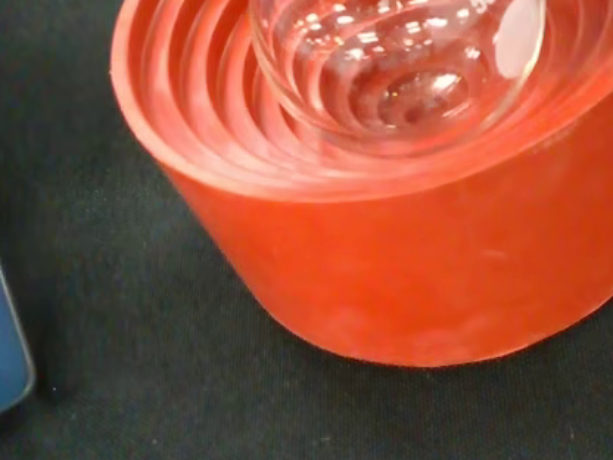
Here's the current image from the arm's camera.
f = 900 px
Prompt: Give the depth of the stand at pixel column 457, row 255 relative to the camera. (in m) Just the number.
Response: 0.131

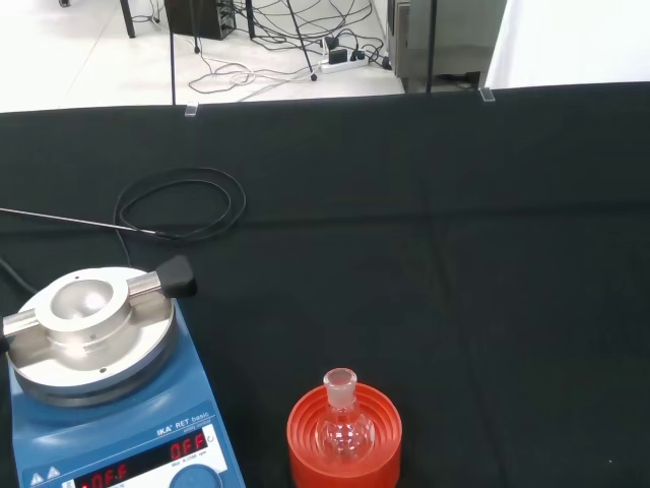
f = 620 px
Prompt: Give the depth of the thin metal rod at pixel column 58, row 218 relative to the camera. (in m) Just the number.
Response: 0.812

